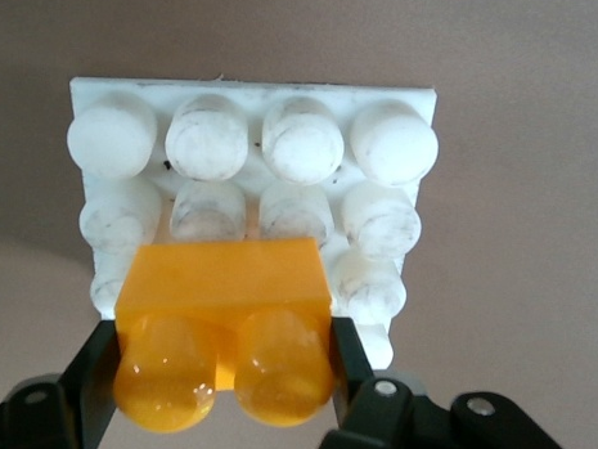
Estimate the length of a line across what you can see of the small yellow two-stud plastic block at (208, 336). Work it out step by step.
True size ~ 6.0 cm
Edge pixels: (119, 340), (328, 331)
Size in the image = sqrt((328 - 119)**2 + (340 - 331)**2) = 209 px
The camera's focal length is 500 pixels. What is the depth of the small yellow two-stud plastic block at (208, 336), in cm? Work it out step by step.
Distance from the camera = focal length * true size / size in the image = 500 * 6.0 / 209 = 14.4 cm
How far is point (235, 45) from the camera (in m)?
0.17
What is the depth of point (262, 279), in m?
0.15
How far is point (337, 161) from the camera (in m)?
0.17
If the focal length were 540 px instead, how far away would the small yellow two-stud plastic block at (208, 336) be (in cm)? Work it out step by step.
Distance from the camera = focal length * true size / size in the image = 540 * 6.0 / 209 = 15.5 cm
